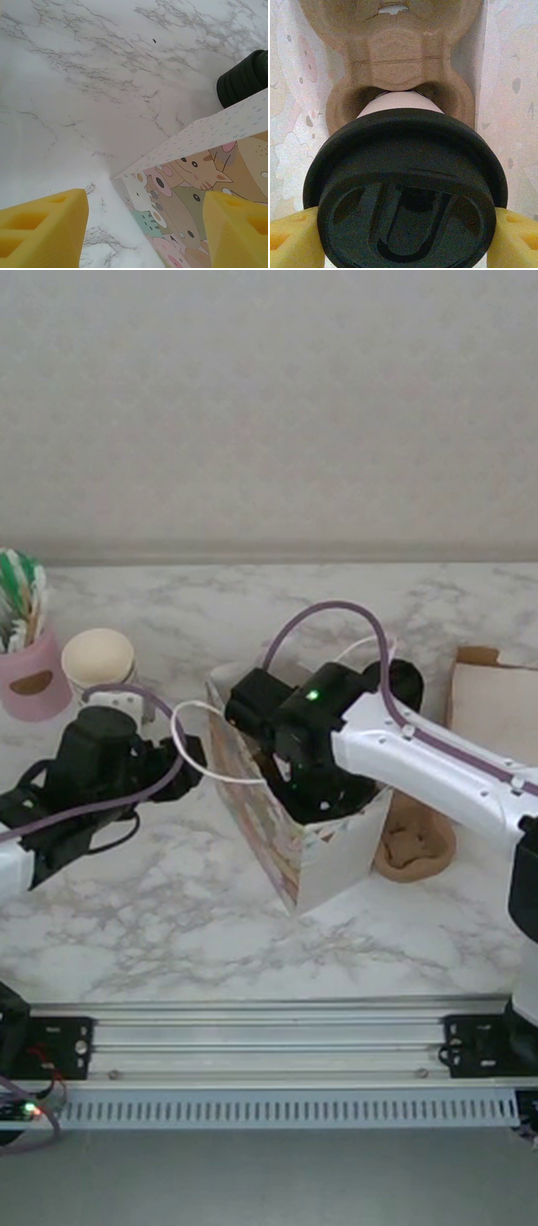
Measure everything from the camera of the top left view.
the black cylinder at (251,75) lateral displacement from the jaws: 5.7 inches right.
remaining gripper advance to the black cylinder at (251,75): 9.4 inches.
